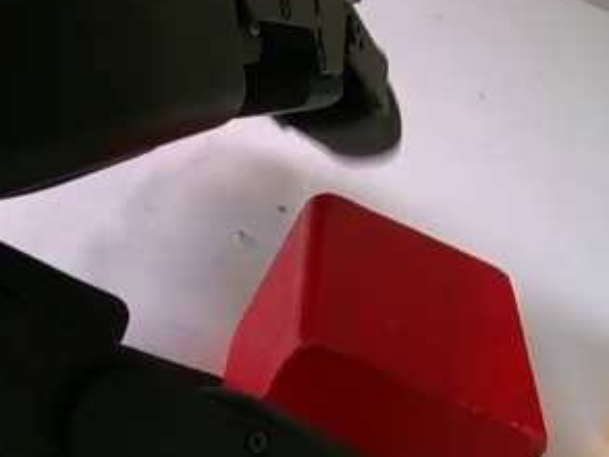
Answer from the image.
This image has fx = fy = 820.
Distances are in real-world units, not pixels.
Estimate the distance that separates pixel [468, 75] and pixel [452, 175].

approximately 8.9 centimeters

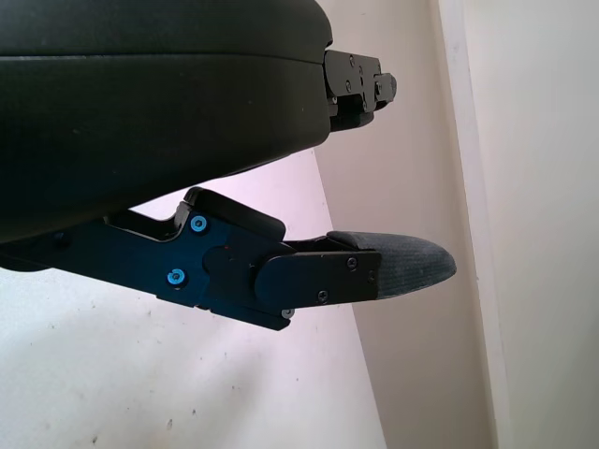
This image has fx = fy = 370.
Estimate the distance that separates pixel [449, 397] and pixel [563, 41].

approximately 61.9 centimeters

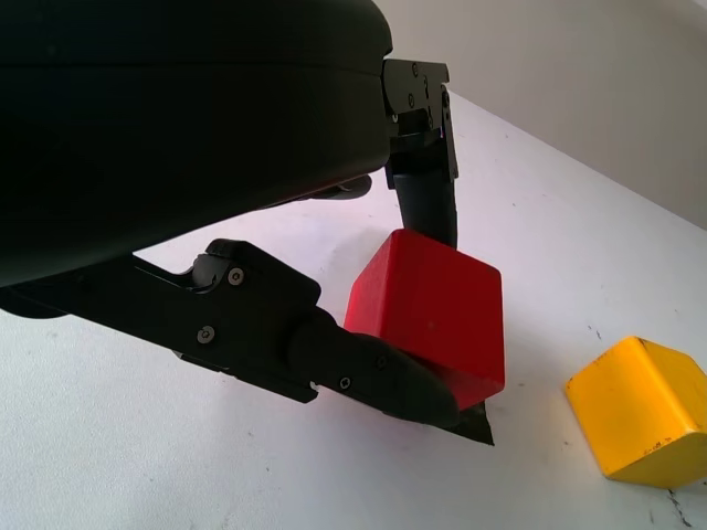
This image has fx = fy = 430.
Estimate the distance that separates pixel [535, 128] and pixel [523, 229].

approximately 28.5 centimeters

